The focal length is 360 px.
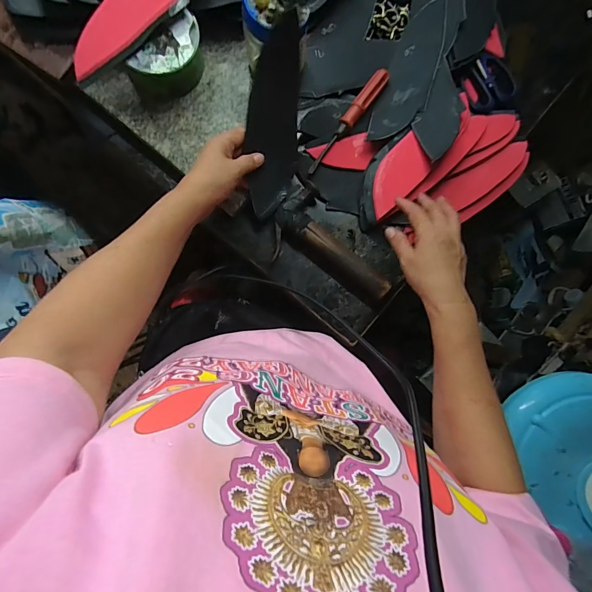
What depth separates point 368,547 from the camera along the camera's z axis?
0.186m

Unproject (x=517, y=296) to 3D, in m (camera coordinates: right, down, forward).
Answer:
(0.702, 0.001, 1.140)

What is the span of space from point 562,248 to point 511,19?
980 millimetres

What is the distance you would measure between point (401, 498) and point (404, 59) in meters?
0.546

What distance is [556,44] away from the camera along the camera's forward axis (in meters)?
0.549

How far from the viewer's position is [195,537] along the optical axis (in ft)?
0.523

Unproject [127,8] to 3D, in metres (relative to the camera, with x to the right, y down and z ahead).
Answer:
(-0.195, -0.332, 0.415)

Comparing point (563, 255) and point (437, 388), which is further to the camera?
point (563, 255)

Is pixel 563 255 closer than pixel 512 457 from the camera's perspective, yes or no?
No

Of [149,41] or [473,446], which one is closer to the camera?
[473,446]

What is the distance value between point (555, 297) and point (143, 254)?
1.162m

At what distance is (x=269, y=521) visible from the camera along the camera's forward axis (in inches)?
7.24

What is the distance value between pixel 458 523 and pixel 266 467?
12.2 cm

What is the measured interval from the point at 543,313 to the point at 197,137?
37.59 inches

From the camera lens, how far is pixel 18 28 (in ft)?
1.454

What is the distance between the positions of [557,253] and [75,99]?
1.463 metres

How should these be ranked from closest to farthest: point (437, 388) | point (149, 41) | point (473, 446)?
1. point (473, 446)
2. point (437, 388)
3. point (149, 41)

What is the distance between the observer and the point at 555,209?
118.9 centimetres

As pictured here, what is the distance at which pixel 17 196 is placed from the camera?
68.1cm

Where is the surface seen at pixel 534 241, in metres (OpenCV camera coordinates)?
(0.836, -0.192, 1.260)

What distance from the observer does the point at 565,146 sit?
1334 mm

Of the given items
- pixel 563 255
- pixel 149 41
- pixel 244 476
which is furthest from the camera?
pixel 563 255

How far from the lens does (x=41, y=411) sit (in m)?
0.208
